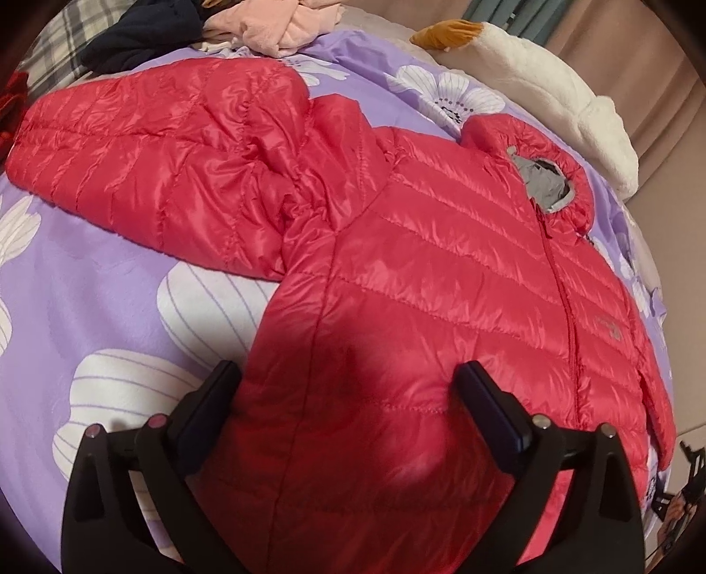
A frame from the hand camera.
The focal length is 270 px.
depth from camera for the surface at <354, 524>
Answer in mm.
63

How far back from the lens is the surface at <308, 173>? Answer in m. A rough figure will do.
0.12

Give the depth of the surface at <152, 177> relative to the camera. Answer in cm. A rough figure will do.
10

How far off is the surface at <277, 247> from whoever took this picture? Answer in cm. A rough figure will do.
12

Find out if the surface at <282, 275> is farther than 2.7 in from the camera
Yes.

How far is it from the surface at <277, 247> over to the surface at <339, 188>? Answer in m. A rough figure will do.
0.04

